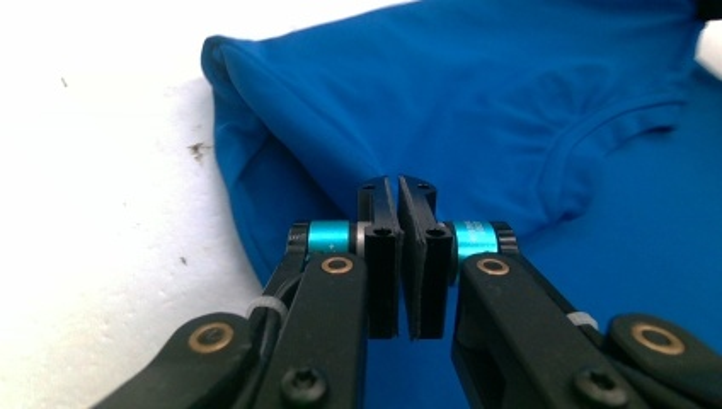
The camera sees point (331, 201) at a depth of 5.2 in.
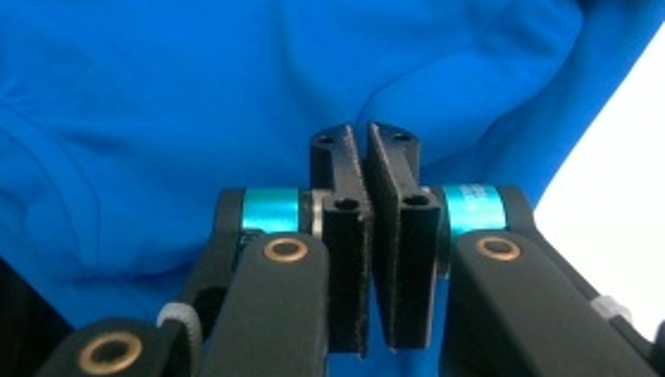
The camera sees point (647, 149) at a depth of 8.7 in.
